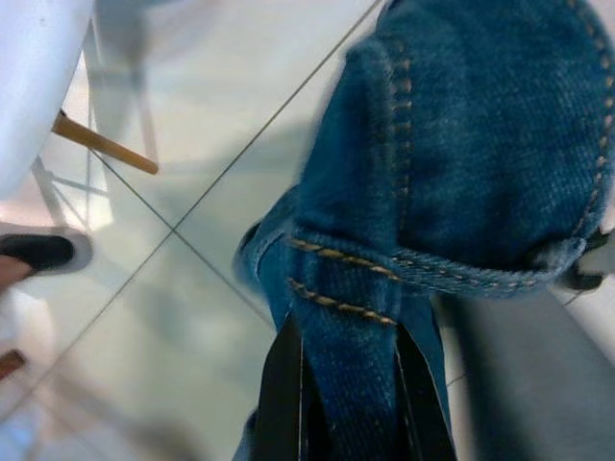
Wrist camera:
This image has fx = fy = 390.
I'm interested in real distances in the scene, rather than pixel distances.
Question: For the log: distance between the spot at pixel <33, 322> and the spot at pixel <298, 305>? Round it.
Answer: About 0.96m.

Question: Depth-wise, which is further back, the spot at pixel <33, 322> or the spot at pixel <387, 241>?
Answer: The spot at pixel <33, 322> is deeper.

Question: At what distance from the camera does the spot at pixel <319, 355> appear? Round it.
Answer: That's 0.07m.

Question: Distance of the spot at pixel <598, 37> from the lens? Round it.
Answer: The depth is 0.10m.

